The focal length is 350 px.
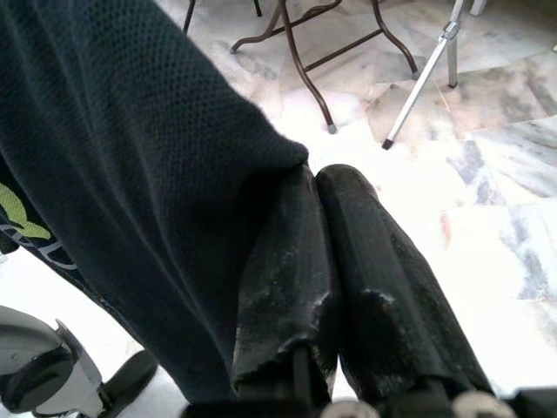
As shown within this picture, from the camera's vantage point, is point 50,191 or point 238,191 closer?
point 238,191

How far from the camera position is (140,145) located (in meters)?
0.07

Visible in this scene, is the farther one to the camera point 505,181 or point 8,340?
point 505,181

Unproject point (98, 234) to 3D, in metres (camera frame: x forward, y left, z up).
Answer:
(0.121, 0.063, -0.009)

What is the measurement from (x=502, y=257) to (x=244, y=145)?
40.20 inches

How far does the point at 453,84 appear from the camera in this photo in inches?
49.82

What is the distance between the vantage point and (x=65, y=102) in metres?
0.09

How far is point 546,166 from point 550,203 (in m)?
0.14

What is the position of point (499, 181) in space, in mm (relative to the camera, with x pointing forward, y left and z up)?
(1020, -654, 77)

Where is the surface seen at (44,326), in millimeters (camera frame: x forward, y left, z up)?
(445, 299, -152)

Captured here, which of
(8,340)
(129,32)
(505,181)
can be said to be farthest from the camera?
(505,181)

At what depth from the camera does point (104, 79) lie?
64 millimetres

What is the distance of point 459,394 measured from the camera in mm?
63

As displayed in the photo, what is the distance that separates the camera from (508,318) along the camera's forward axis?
0.80m

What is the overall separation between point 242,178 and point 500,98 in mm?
1460

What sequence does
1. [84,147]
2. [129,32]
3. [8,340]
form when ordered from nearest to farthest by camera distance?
[129,32] < [84,147] < [8,340]

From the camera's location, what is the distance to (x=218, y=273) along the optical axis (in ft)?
0.25

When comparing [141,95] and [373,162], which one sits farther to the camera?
[373,162]

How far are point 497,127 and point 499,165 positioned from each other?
6.86 inches

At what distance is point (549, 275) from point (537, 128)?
54.4 centimetres

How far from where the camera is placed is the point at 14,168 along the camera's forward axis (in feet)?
0.35

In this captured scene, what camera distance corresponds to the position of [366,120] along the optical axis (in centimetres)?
118.3

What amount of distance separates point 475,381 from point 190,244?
61 mm
